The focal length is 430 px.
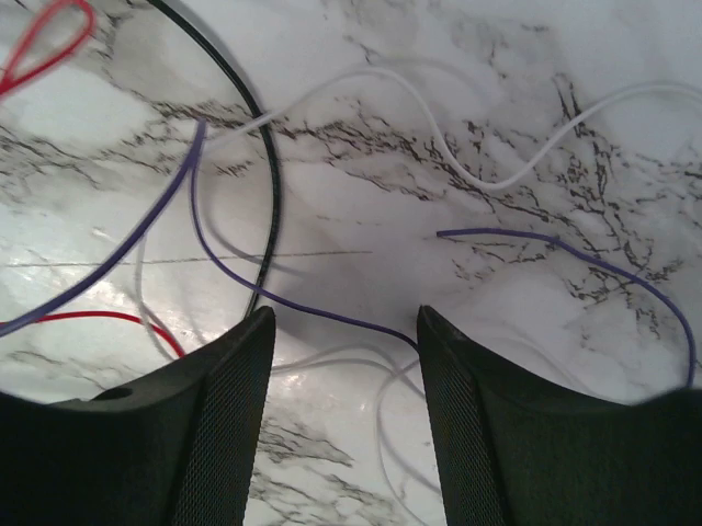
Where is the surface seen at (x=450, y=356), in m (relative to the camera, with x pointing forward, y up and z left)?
(0.103, -0.022, -0.023)

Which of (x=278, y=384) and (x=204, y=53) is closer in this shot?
(x=204, y=53)

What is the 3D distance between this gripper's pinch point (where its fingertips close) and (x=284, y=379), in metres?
0.034

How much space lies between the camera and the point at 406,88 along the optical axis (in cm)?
13.3

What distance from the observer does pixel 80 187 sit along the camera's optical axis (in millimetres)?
144

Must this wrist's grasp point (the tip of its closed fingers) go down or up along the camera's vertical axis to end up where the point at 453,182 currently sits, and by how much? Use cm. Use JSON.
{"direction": "up", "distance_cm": 4.5}

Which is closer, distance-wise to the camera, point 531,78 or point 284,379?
point 531,78

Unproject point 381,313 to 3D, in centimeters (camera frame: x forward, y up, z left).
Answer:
(15.3, -1.7, -1.0)

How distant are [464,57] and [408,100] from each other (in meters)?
0.021

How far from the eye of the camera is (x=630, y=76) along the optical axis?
131 mm

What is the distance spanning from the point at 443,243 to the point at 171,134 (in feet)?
0.316

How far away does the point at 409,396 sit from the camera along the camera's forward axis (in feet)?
0.531

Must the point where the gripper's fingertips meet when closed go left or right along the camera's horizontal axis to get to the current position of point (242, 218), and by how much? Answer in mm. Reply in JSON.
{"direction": "left", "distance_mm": 32}

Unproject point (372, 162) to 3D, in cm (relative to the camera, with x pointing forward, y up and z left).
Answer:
(14.0, 3.3, -0.6)

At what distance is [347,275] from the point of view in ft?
0.492

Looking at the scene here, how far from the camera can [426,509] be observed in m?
0.175

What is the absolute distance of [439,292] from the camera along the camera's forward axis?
151 millimetres

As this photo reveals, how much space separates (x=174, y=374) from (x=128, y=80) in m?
0.099

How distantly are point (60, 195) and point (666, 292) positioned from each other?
211mm

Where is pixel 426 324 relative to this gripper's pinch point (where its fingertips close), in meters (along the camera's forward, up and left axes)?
(-0.012, -0.001, -0.029)

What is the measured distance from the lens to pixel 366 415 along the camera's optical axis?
16.4 cm

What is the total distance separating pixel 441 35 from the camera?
129mm

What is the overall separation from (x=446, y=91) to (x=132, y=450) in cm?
12.5

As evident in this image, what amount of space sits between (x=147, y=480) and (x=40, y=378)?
0.138 m

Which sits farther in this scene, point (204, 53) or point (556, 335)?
point (556, 335)
